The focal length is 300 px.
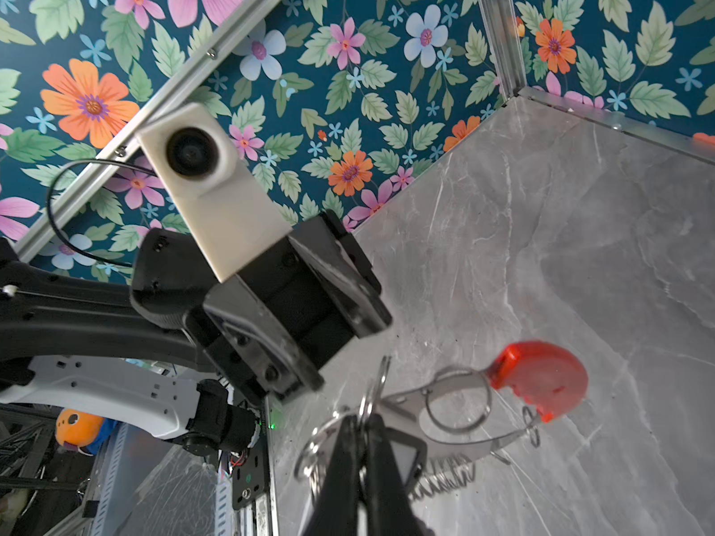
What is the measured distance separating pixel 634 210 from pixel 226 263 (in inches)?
18.67

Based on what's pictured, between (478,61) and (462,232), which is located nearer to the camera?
(462,232)

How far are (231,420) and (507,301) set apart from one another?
0.46 metres

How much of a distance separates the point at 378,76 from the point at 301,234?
20.72 inches

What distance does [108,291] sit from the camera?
259 mm

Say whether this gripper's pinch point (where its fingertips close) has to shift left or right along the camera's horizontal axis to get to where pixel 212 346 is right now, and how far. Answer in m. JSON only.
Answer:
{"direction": "left", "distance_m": 0.073}

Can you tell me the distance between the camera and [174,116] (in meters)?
0.13

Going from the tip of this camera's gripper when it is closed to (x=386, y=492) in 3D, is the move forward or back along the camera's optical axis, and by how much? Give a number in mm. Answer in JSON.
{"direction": "back", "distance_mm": 30}

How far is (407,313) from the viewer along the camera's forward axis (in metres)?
0.49

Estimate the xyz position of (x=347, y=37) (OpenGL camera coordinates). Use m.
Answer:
(-0.017, 0.380, -0.516)

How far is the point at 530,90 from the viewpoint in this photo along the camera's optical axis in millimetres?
600

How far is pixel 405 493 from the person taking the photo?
66 millimetres

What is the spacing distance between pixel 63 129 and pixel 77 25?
147 millimetres

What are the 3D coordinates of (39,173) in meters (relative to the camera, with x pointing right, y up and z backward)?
(-0.526, 0.146, -0.498)

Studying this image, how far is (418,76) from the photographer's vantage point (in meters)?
0.59

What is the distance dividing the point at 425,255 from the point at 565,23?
1.314 feet

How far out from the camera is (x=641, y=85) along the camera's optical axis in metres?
0.41

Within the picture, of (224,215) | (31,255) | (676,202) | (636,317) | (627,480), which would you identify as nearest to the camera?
(224,215)

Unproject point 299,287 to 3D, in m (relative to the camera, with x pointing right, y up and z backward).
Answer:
(-0.033, -0.010, -0.173)

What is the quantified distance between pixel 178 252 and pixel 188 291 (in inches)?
1.13

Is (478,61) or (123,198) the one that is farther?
(478,61)

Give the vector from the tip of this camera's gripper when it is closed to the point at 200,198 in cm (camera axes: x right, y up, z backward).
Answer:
(-7.8, 8.0, -5.4)

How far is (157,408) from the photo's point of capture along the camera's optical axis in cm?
39.9

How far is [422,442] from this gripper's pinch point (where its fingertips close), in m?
0.04

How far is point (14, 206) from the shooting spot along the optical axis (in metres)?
0.51

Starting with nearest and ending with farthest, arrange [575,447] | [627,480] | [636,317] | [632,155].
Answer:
[627,480]
[575,447]
[636,317]
[632,155]

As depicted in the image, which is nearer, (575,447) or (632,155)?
(575,447)
